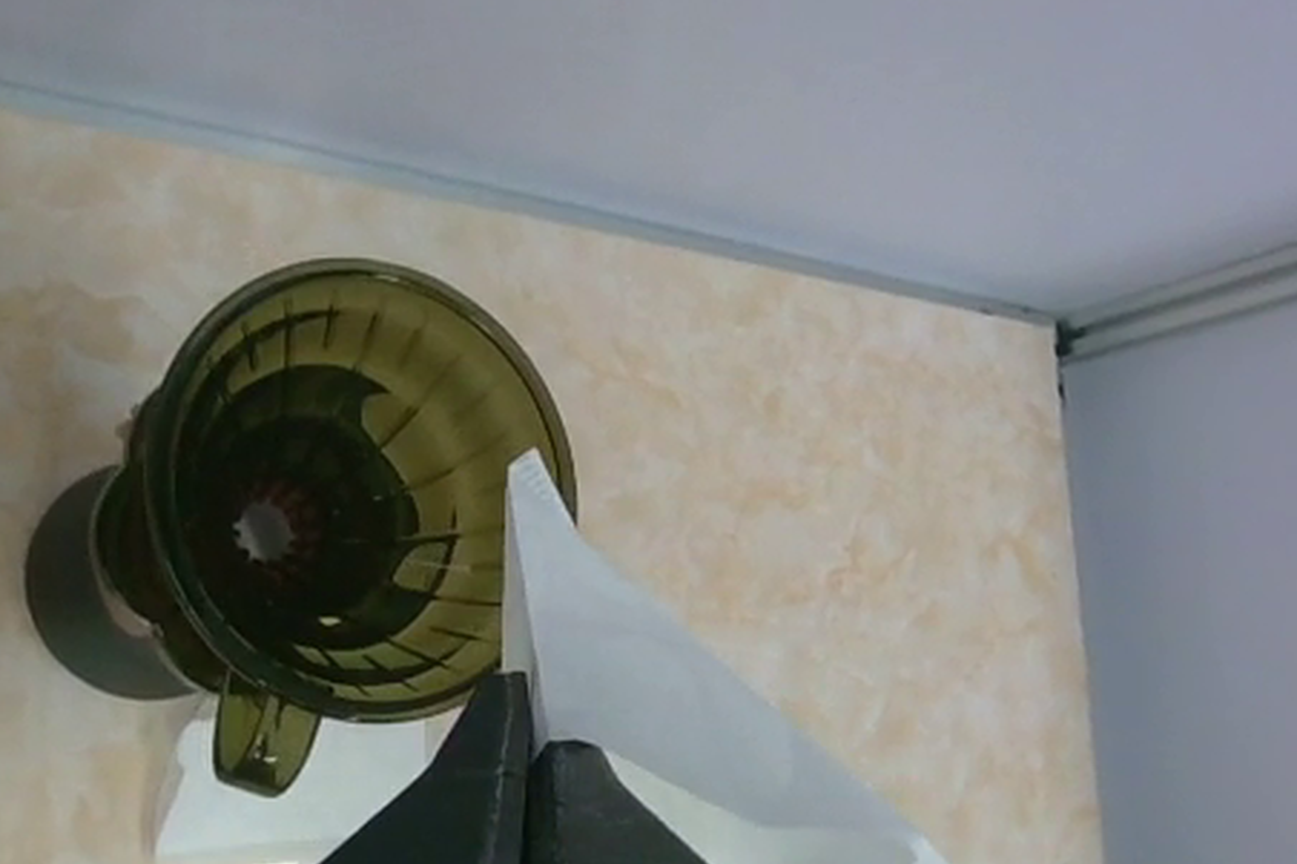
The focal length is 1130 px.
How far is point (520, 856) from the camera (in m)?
0.092
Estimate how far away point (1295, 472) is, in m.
0.710
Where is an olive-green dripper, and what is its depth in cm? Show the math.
Position in the image: (296, 523)
Opposite edges: (196, 683), (489, 319)
Apparent span = √((489 - 196)² + (683 - 319)²) = 467 px
Physical span ≈ 12.1 cm
Depth = focal length · physical span / apparent span = 1130 · 12.1 / 467 = 29.3 cm
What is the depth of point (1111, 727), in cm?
76.7
